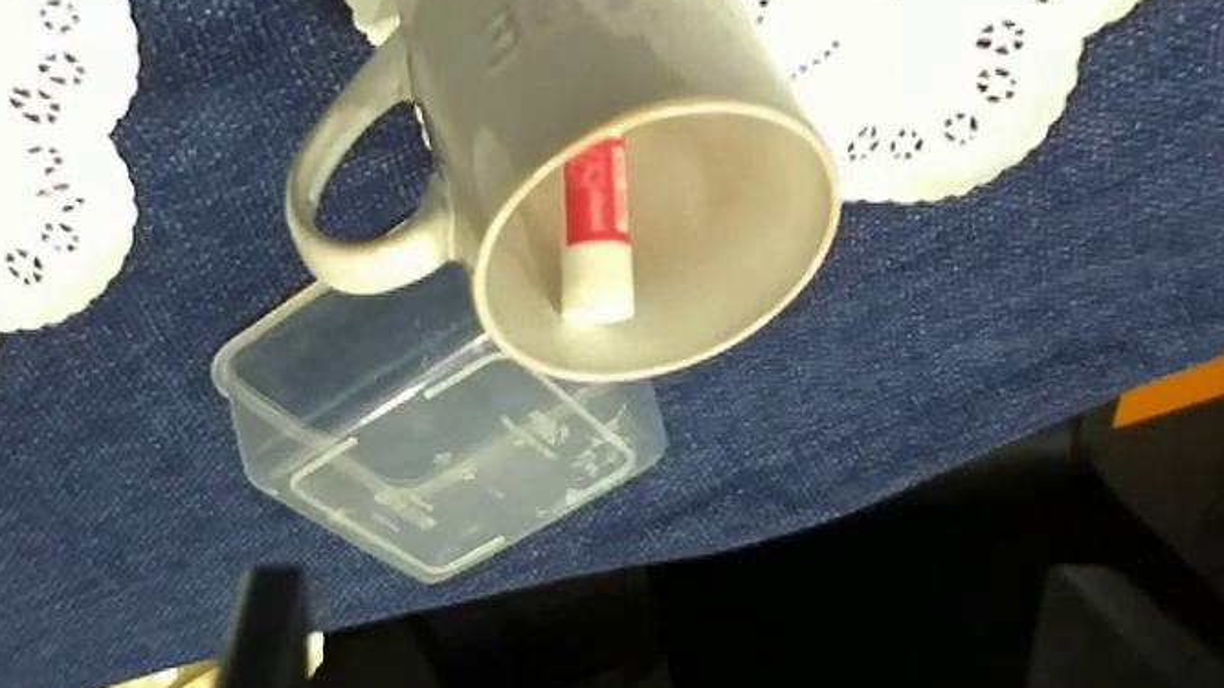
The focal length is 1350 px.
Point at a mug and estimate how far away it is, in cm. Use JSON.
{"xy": [578, 41], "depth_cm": 29.6}
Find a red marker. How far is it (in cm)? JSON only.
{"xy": [595, 265], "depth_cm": 33.1}
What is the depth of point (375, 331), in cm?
44.4
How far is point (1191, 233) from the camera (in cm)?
52.7
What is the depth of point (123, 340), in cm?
47.0
